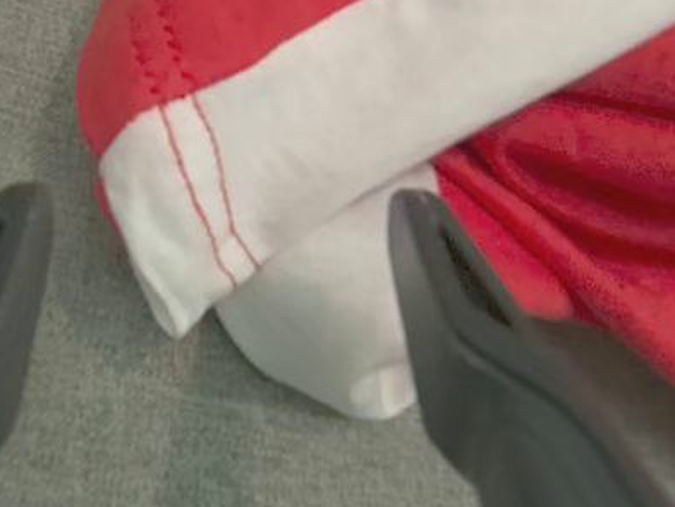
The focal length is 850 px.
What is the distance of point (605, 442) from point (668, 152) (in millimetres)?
72

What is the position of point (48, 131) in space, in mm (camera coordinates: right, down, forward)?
(-48, -20, 134)

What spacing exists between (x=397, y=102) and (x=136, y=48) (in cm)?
3.7

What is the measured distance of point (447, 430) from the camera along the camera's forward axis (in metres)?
0.088

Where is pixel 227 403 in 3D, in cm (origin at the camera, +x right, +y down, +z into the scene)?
(-1.8, 2.4, 13.8)

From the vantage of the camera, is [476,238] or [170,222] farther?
[476,238]

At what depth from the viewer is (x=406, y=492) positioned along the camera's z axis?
15.1 centimetres

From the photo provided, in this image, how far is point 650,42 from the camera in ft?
0.420

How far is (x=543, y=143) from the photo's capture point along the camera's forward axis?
0.445 ft

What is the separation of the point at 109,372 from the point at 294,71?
0.055 m

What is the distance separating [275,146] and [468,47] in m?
0.031

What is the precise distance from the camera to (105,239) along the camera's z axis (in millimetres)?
135

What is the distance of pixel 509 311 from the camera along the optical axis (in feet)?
0.294

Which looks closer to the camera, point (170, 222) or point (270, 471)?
point (170, 222)

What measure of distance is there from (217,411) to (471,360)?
0.064 meters

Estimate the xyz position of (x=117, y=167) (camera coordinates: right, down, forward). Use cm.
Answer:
(-2.9, -1.1, 10.8)

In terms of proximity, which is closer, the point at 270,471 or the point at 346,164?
the point at 346,164

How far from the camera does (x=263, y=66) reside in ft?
0.373

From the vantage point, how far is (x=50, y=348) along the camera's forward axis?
4.93 inches

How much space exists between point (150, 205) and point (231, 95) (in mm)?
19

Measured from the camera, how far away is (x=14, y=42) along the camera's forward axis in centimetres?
13.6
